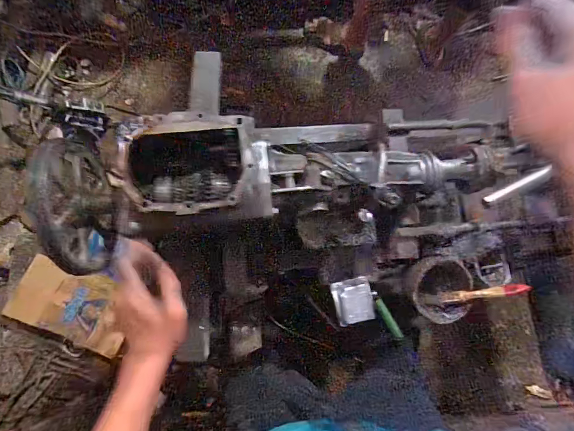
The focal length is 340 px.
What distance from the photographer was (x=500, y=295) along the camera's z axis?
0.59 metres

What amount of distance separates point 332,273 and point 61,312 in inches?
42.20

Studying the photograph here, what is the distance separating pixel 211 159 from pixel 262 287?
0.31 m

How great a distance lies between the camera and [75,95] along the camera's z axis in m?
1.32

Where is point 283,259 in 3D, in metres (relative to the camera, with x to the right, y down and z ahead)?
(-0.007, 0.095, 0.731)

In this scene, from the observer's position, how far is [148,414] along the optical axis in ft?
1.23

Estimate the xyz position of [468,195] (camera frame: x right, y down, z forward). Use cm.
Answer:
(33.0, -3.7, 61.8)

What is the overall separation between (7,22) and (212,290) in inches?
55.13

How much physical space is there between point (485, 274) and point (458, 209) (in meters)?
0.20

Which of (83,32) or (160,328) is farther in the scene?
(83,32)

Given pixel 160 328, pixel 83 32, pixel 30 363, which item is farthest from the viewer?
pixel 83 32

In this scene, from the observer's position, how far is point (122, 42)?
136.2 centimetres

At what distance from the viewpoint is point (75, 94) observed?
132.2 centimetres

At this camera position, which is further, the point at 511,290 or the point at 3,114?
the point at 3,114

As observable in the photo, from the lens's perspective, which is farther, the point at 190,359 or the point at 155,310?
the point at 190,359

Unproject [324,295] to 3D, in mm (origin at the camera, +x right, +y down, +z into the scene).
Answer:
(79, 169, 721)

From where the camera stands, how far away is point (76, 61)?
4.360ft

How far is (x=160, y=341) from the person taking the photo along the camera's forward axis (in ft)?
1.30

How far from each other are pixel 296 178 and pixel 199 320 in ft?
1.16

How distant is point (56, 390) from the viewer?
3.818 feet

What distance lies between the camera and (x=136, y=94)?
137.6cm

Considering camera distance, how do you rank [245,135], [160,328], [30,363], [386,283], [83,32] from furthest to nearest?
[83,32] → [30,363] → [386,283] → [245,135] → [160,328]

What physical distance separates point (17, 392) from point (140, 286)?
116.3 centimetres
